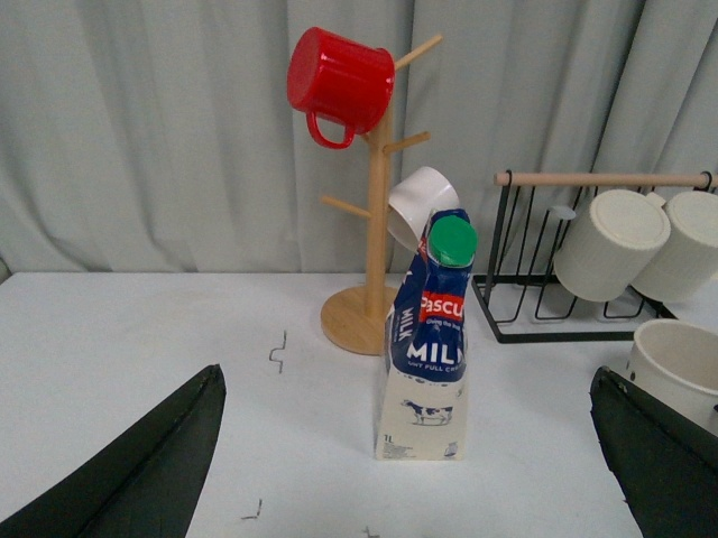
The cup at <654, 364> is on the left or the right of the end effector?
right
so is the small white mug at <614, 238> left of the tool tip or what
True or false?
False.
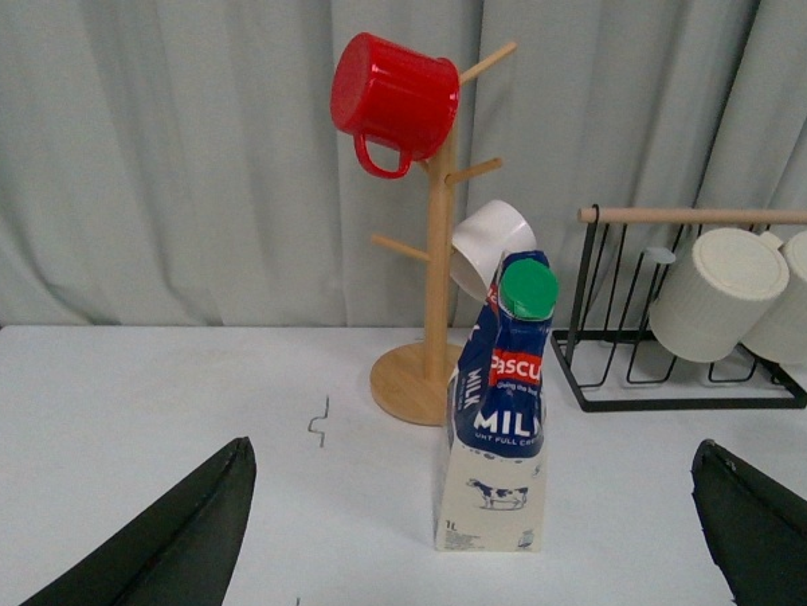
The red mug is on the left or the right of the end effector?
left
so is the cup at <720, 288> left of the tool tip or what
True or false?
False.
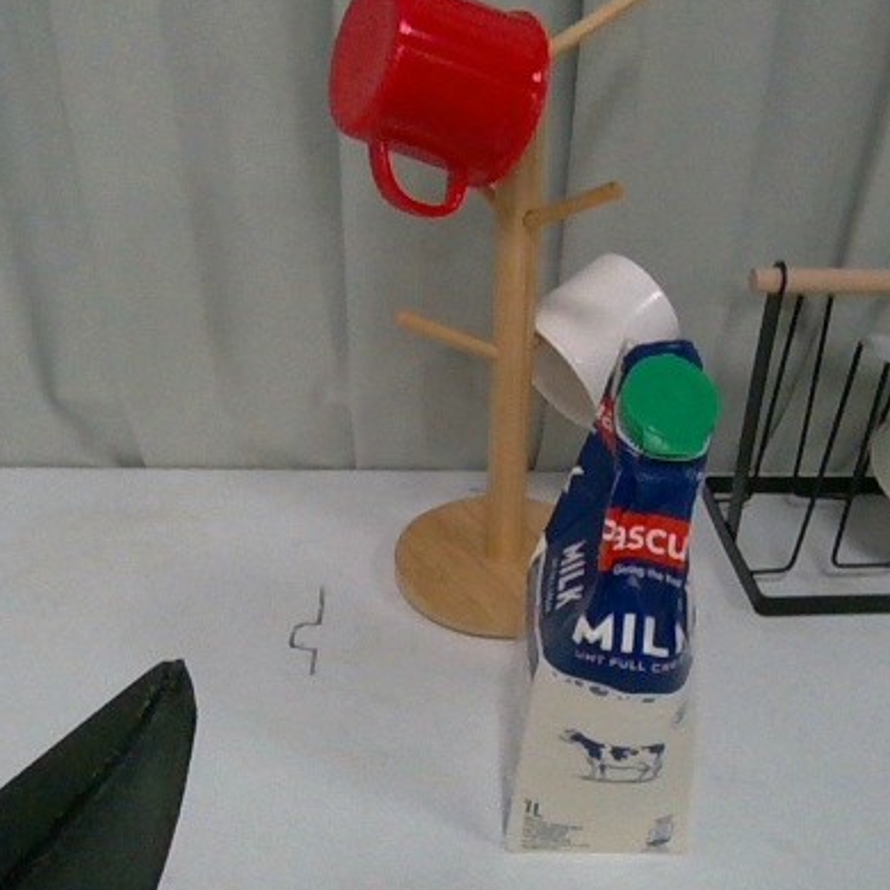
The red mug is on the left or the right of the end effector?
left
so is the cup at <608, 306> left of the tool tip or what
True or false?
False.
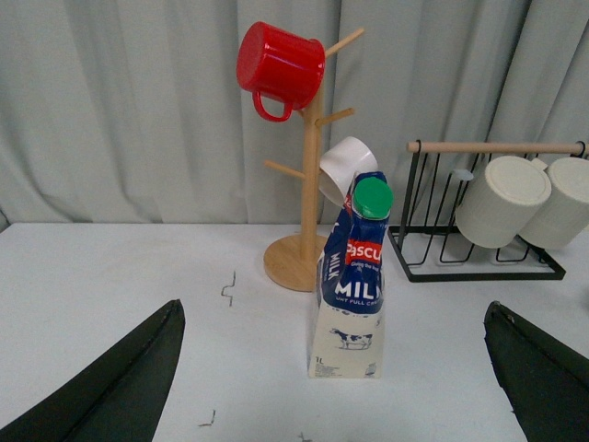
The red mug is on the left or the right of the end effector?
left
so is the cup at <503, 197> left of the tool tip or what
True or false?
False.
